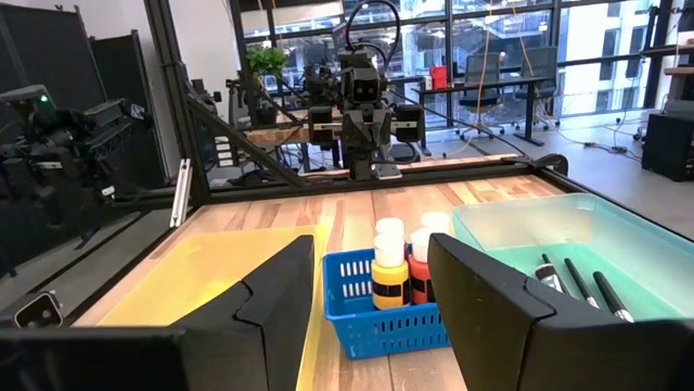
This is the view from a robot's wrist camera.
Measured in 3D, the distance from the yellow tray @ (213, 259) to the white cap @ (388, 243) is 26.5 cm.
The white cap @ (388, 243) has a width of 2.5 cm.
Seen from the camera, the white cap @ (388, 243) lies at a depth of 31.1 cm.
